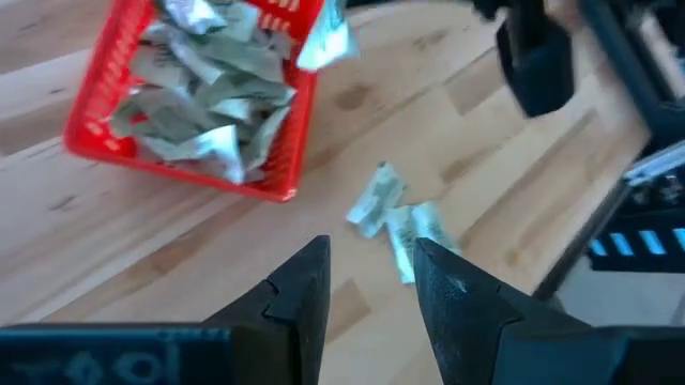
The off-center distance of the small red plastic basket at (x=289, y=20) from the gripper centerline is 5.0 centimeters to the left.
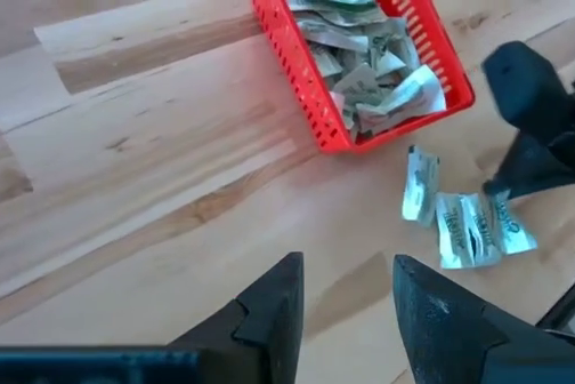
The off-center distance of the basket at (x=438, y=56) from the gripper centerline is 7.7 centimeters to the right.
